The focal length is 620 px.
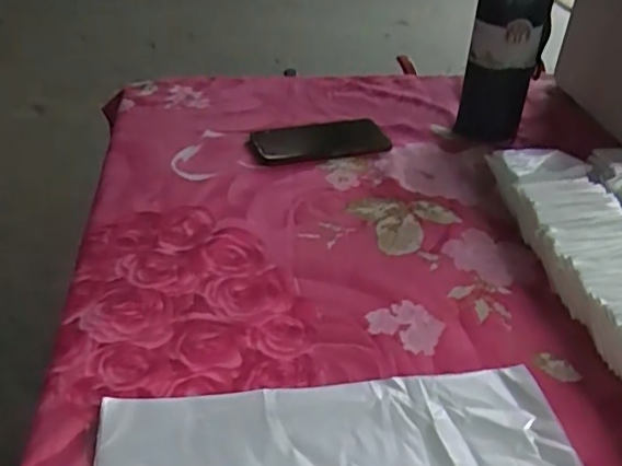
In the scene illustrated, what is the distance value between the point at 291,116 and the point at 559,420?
511mm

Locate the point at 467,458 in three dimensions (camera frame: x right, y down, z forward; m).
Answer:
(0.103, 0.150, 0.410)

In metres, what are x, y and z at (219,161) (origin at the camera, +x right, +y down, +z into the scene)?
(-0.102, -0.080, 0.688)

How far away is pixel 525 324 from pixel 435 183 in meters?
0.21

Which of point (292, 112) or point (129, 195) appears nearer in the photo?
point (129, 195)

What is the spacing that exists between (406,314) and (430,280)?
5.0cm

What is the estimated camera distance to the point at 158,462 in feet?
1.29

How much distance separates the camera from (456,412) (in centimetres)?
43.6

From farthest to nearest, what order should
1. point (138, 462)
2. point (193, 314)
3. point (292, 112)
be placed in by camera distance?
point (292, 112), point (193, 314), point (138, 462)

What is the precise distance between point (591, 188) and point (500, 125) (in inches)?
6.01

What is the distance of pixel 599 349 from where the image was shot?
1.580 ft

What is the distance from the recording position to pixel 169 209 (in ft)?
2.05

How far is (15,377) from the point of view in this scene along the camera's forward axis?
1230 mm

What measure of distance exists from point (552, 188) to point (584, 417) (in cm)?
24.3

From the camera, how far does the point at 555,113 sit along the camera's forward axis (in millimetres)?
850

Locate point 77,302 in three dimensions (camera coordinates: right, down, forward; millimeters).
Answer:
(-196, 58, 518)

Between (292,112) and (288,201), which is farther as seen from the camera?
(292,112)

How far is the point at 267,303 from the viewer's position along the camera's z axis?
52.0cm

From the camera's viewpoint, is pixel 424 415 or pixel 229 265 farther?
pixel 229 265

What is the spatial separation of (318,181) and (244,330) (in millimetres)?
229

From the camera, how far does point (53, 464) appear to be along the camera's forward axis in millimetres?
397

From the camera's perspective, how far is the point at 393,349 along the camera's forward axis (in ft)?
1.60

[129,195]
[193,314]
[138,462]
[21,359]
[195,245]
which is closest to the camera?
[138,462]
